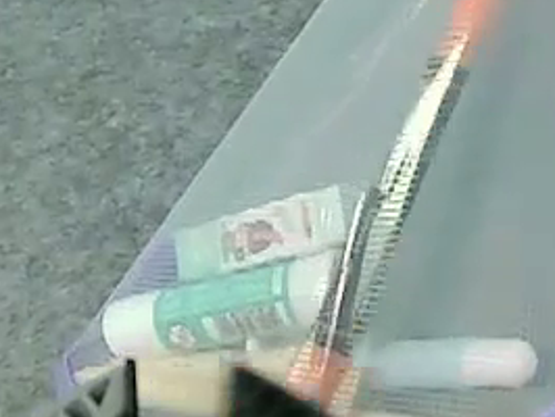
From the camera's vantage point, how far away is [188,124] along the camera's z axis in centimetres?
39.9

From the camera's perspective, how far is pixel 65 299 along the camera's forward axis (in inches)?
13.42

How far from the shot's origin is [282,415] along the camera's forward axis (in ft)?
0.39

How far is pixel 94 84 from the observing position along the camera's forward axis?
42.4 cm

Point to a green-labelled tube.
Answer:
(230, 303)

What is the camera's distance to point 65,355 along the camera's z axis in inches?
12.59

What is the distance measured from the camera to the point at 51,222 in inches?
14.51

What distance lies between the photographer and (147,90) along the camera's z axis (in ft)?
1.37

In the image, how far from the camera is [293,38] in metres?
0.43
